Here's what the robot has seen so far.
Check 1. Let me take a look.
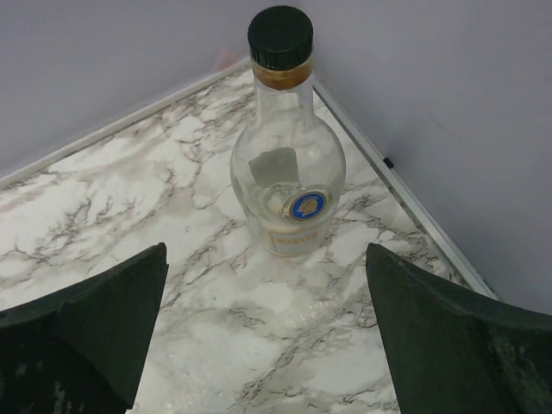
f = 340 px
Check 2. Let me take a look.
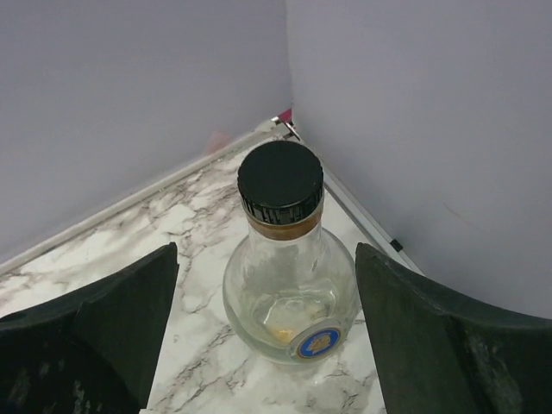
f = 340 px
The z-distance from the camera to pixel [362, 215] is 393 mm.
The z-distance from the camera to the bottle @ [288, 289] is 164 mm.
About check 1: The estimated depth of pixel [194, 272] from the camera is 364 mm.
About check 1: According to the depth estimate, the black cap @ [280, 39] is 141 mm from the camera.
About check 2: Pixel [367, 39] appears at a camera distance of 278 mm.
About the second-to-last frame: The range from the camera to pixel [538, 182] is 256 mm.
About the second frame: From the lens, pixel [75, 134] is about 331 mm away.
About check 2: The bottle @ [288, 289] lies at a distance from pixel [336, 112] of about 271 mm.
